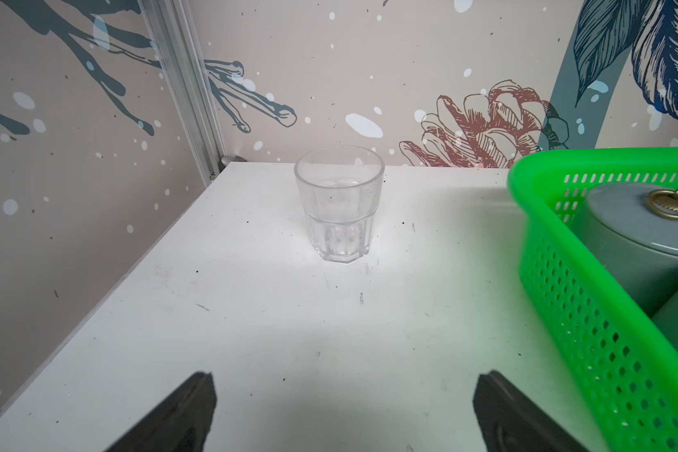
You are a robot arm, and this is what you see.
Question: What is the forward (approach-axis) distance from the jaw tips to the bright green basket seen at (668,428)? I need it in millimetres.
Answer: Estimated 7 millimetres.

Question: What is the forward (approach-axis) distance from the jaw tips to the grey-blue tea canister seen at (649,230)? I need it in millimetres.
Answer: Estimated 84 millimetres.

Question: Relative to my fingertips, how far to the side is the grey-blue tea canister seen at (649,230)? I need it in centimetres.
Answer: That's 18.3 centimetres to the right.

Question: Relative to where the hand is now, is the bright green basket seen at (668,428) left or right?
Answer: Right, judging by the image.

